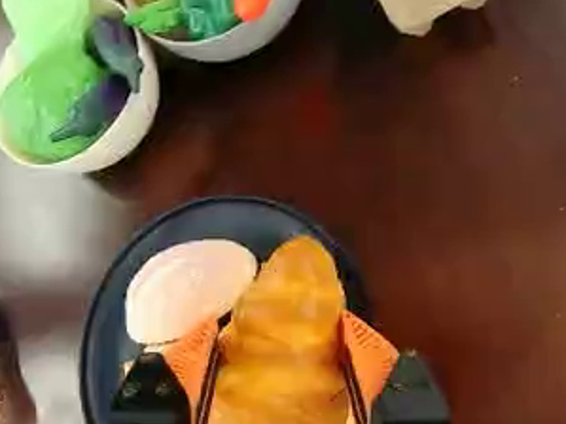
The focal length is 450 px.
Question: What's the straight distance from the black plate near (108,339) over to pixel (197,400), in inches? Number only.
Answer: 10.8

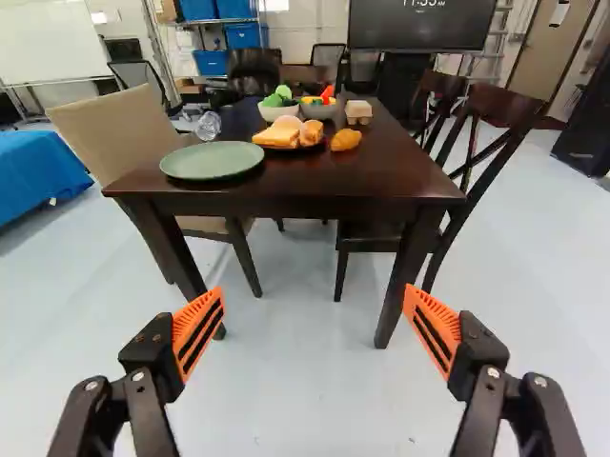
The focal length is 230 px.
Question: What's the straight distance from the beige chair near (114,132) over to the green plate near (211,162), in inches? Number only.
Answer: 19.8

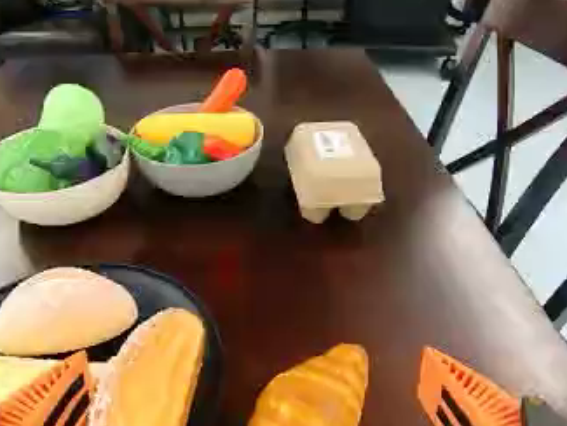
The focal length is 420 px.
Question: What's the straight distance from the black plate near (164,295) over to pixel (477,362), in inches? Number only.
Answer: 10.8

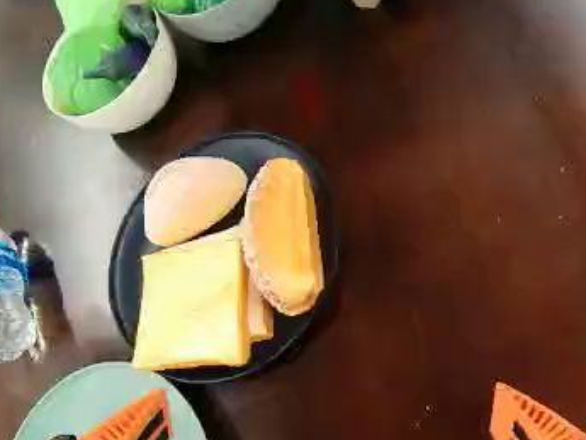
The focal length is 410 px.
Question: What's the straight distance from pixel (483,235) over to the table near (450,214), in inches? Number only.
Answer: 1.3

